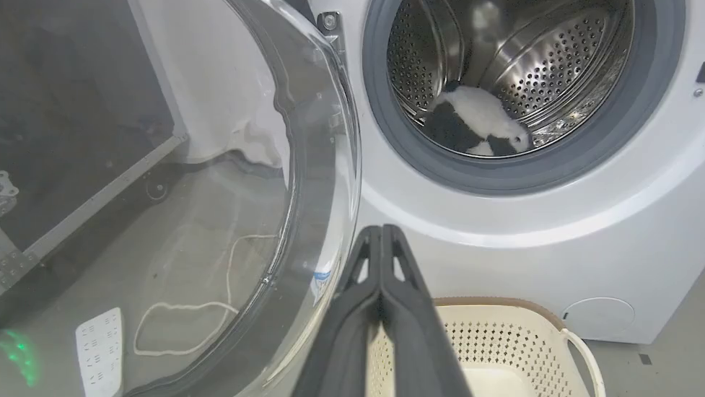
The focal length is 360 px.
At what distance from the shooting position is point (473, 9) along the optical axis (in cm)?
66.6

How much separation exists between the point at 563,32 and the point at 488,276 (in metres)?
0.450

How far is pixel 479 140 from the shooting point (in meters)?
0.625

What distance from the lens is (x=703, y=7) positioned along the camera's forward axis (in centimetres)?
30.4

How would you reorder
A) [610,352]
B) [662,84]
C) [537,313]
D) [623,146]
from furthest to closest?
[610,352] → [537,313] → [623,146] → [662,84]

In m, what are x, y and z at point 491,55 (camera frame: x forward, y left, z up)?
(0.700, -0.281, 0.289)

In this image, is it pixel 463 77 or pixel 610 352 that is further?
pixel 463 77

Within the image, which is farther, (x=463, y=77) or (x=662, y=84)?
(x=463, y=77)

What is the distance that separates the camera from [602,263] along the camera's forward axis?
47.1 cm

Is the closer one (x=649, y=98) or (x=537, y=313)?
(x=649, y=98)

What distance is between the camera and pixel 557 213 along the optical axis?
0.464 m

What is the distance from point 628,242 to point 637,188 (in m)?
0.078

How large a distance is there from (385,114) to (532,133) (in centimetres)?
35.2

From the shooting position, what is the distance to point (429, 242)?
52.6 centimetres

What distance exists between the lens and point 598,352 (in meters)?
0.574

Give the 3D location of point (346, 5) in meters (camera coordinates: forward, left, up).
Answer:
(0.395, 0.007, 0.212)

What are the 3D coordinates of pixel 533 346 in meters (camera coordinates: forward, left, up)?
(0.518, -0.284, -0.234)

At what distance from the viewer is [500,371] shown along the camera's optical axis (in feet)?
1.844

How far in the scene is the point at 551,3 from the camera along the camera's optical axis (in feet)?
1.899

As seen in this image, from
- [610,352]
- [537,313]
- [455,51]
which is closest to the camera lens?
[537,313]

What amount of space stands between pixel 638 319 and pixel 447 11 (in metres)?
0.650

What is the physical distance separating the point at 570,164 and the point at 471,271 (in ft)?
0.702

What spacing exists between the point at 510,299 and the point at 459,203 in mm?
174
